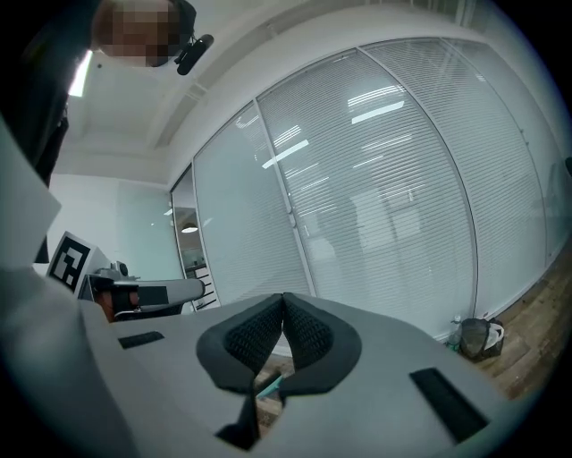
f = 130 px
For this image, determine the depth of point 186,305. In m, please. Its depth is about 1.621 m.
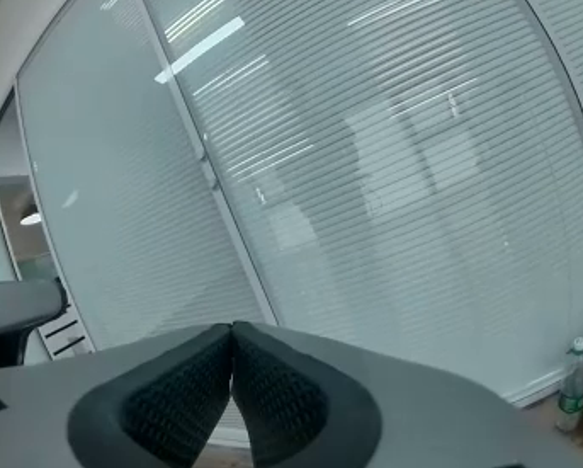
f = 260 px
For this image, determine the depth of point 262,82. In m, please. Its depth is about 0.656 m.
